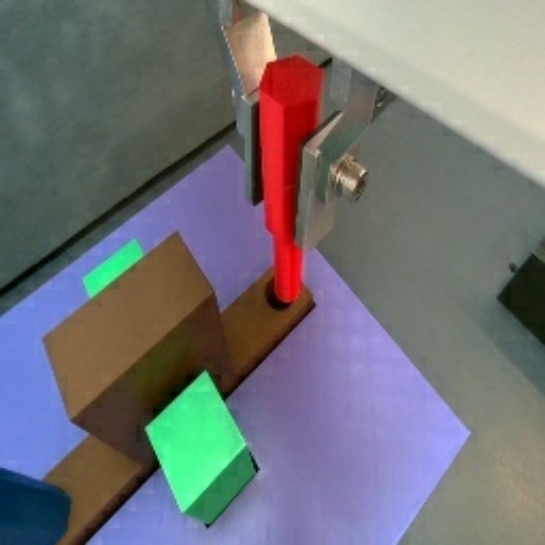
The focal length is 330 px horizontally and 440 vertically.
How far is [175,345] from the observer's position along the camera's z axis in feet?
0.432

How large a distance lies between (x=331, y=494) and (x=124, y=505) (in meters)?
0.108

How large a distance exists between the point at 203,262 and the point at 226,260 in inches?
0.64

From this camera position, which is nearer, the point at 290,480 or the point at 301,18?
the point at 301,18

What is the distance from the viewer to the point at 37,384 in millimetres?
201

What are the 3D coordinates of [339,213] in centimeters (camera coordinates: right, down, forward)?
(7.0, -4.3, 31.6)

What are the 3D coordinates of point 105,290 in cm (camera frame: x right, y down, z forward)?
(-6.4, 0.5, 13.2)

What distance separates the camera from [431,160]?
0.340 metres

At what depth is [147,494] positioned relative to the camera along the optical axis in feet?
0.571

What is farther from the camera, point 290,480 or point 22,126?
point 22,126

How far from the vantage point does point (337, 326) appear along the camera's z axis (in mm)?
209

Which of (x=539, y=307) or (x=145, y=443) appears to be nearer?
(x=145, y=443)

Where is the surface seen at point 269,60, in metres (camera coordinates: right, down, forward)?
(0.001, -0.062, 0.128)

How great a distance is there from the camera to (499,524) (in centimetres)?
20.8

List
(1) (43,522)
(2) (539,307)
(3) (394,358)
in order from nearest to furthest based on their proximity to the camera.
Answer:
(1) (43,522), (3) (394,358), (2) (539,307)

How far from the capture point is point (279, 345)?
0.205 metres

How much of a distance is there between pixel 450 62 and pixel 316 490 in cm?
15.9

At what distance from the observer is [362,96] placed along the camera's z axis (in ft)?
0.319

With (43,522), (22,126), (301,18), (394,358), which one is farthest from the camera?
(22,126)

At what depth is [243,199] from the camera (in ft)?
0.839

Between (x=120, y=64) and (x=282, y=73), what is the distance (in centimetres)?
26.1

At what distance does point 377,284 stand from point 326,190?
0.184 metres

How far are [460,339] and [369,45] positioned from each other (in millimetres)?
242
